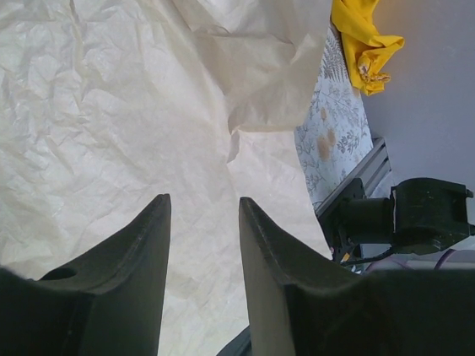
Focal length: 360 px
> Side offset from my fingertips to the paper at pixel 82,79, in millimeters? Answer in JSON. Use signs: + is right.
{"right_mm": -82}
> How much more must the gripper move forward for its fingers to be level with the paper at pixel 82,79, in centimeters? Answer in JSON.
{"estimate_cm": 10.8}
